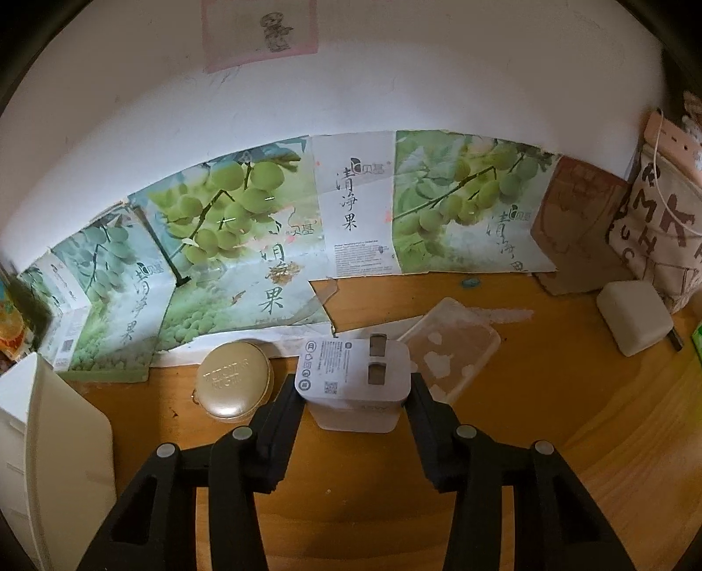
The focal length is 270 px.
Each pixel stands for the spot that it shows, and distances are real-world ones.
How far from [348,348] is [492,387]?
4.38 inches

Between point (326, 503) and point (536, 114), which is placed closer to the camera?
point (326, 503)

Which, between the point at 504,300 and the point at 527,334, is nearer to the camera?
the point at 527,334

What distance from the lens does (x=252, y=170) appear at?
179mm

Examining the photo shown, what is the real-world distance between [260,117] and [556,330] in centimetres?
28.8

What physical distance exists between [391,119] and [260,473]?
0.711 feet

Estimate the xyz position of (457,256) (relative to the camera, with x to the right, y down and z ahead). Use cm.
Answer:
(9.7, -5.0, 24.1)

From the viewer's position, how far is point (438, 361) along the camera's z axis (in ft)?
0.580

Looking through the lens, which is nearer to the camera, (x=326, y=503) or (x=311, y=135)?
(x=326, y=503)

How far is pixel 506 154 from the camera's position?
18.1 centimetres

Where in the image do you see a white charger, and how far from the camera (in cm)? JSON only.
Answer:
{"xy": [355, 377], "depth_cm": 11.2}

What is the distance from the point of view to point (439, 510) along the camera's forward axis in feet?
0.386

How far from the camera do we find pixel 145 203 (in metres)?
0.172

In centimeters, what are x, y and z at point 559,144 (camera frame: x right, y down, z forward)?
(20.0, -16.1, 17.0)

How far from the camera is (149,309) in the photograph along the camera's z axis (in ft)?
0.730

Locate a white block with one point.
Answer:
[633, 316]

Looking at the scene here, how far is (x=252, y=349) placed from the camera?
174mm

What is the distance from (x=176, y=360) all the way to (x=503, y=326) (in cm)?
26.8

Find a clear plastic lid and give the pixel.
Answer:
(452, 351)

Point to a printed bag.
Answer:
(662, 229)

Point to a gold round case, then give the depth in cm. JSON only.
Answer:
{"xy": [234, 380], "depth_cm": 15.8}

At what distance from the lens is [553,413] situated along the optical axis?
0.473 ft
